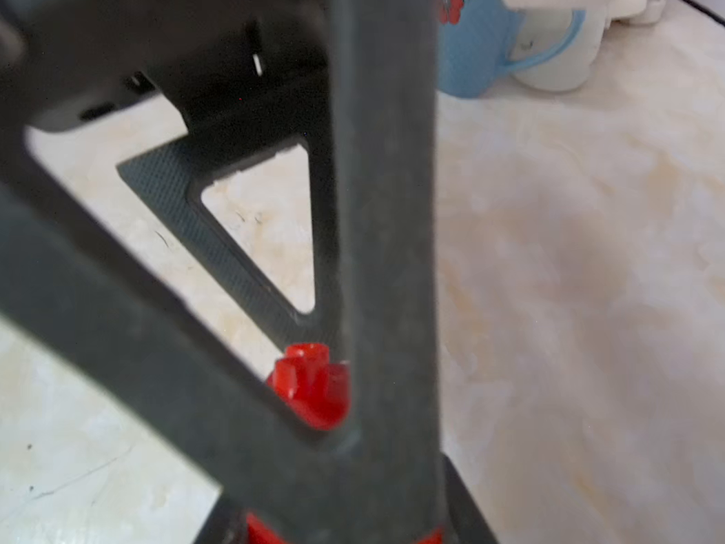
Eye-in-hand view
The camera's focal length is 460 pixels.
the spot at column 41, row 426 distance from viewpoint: 214mm
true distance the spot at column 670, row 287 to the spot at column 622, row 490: 115mm
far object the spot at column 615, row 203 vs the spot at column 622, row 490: the spot at column 615, row 203
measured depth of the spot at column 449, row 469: 94mm
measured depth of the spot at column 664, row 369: 236mm
